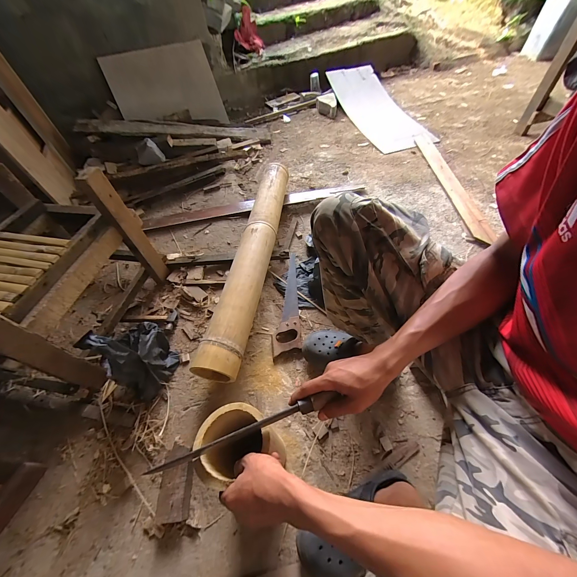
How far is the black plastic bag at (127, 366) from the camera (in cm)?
65.1
